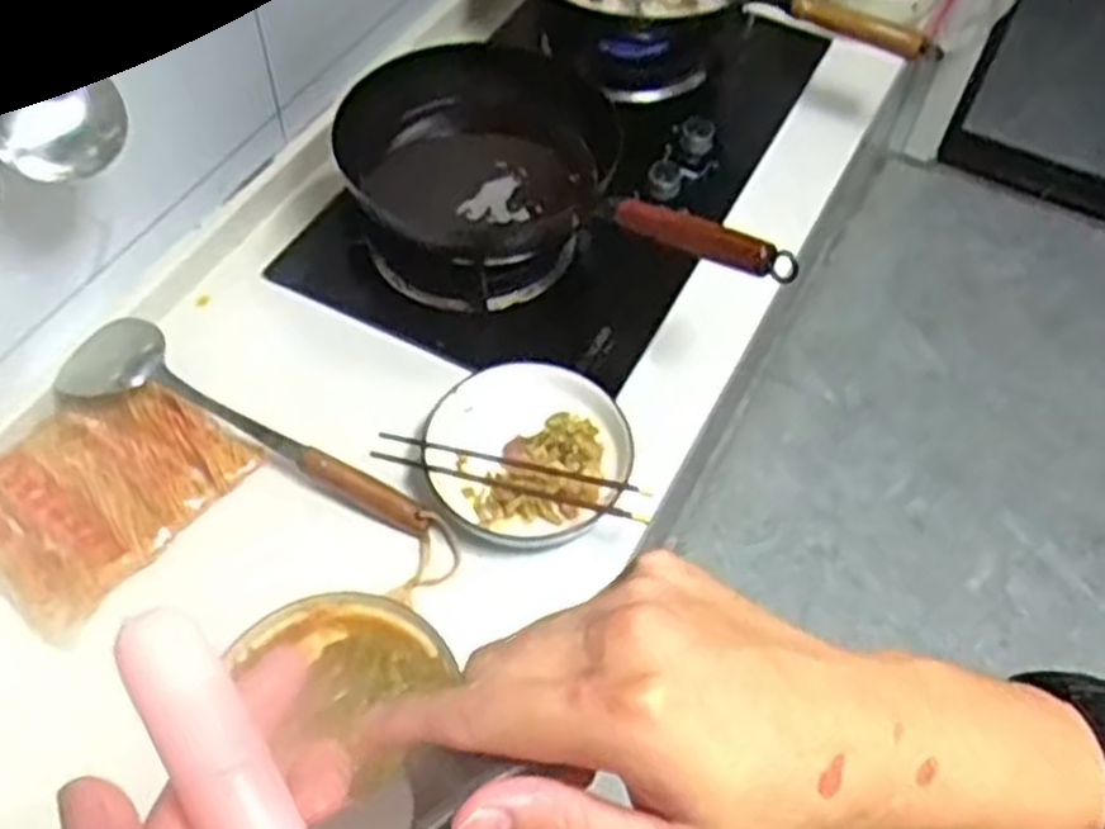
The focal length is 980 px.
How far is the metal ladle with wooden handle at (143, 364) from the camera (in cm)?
90.3
